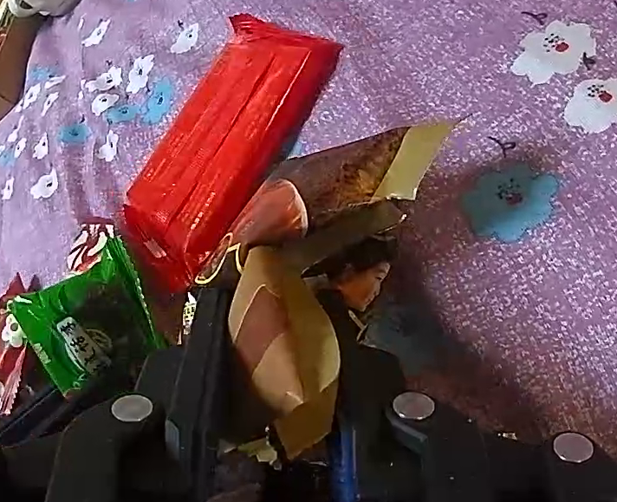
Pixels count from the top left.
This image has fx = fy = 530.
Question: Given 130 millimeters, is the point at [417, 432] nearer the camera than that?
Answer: yes

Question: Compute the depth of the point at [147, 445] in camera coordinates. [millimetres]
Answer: 79

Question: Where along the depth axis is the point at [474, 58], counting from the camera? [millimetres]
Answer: 159

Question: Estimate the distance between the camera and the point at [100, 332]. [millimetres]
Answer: 181

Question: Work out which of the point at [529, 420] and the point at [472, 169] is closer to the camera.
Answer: point at [529, 420]

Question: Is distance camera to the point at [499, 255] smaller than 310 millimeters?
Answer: yes

